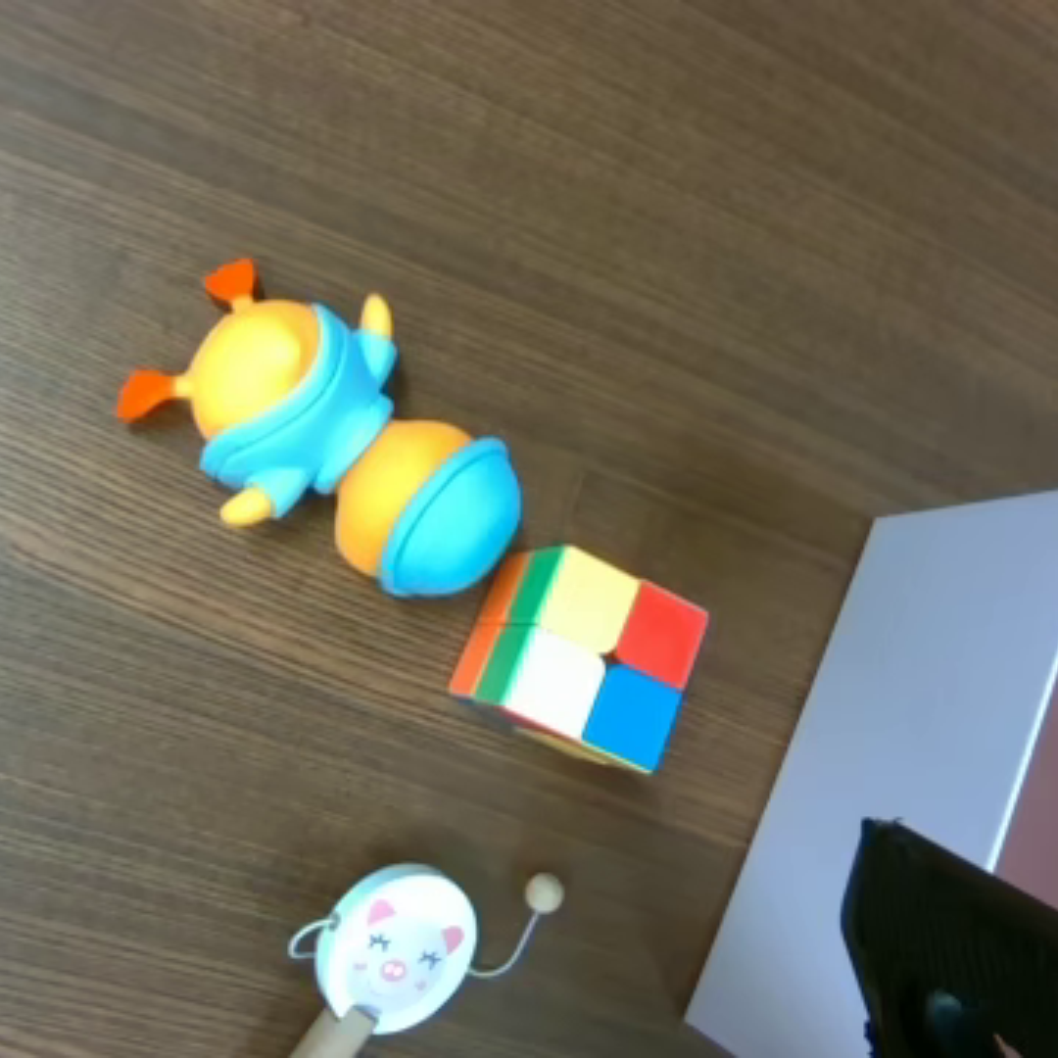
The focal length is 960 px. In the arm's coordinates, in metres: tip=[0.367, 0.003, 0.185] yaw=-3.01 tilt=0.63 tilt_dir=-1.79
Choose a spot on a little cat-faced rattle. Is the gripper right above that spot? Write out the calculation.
Little cat-faced rattle: at (392, 947)
Spot straight below the gripper: (228, 724)
Offset right in the picture ≈ 0.046 m
Offset up in the picture ≈ -0.063 m
Picture right, in the arm's axes = (cos(yaw), sin(yaw)) = (cos(-3.01), sin(-3.01)) = (-0.991, -0.131)
Picture up, in the arm's axes = (-sin(yaw), cos(yaw)) = (0.131, -0.991)
Move = offset right × picture right + offset up × picture up = 0.046 × (-0.991, -0.131) + (-0.063) × (0.131, -0.991) = (-0.054, 0.056) m
New position = tip + move = (0.367, 0.003) + (-0.054, 0.056) = (0.313, 0.059) m
Length of the move = √((-0.054)² + 0.056²) = 0.078 m
Lined up (within 0.02 m)? 0.078 ≥ 0.02, so no
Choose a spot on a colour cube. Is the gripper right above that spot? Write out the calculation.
Colour cube: at (580, 653)
Spot straight below the gripper: (228, 724)
Offset right in the picture ≈ 0.091 m
Offset up in the picture ≈ 0.022 m
Picture right, in the arm's axes = (cos(yaw), sin(yaw)) = (cos(-3.01), sin(-3.01)) = (-0.991, -0.131)
Picture up, in the arm's axes = (-sin(yaw), cos(yaw)) = (0.131, -0.991)
Move = offset right × picture right + offset up × picture up = 0.091 × (-0.991, -0.131) + 0.022 × (0.131, -0.991) = (-0.087, -0.034) m
New position = tip + move = (0.367, 0.003) + (-0.087, -0.034) = (0.280, -0.031) m
Length of the move = √((-0.087)² + (-0.034)²) = 0.093 m
Lined up (within 0.02 m)? 0.093 ≥ 0.02, so no
